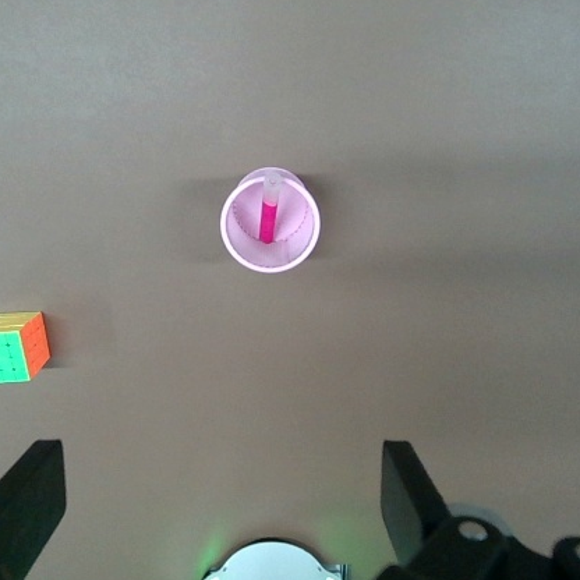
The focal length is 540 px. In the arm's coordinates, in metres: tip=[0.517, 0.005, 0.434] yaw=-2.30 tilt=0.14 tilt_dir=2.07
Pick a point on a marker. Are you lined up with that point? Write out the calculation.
Marker: pixel (268, 220)
Spot straight below the gripper: (267, 239)
Offset right in the picture ≈ 0.003 m
Offset up in the picture ≈ 0.024 m
Picture right, in the arm's axes = (cos(yaw), sin(yaw)) = (cos(-2.30), sin(-2.30)) = (-0.666, -0.746)
Picture up, in the arm's axes = (-sin(yaw), cos(yaw)) = (0.746, -0.666)
Move = offset right · picture right + offset up · picture up = 0.003 · (-0.666, -0.746) + 0.024 · (0.746, -0.666) = (0.016, -0.018) m
Goal = tip + move = (0.517, 0.005) + (0.016, -0.018) = (0.533, -0.013) m
Length of the move = √(0.016² + (-0.018)²) = 0.024 m
Lined up (within 0.02 m)? 0.024 ≥ 0.02, so no
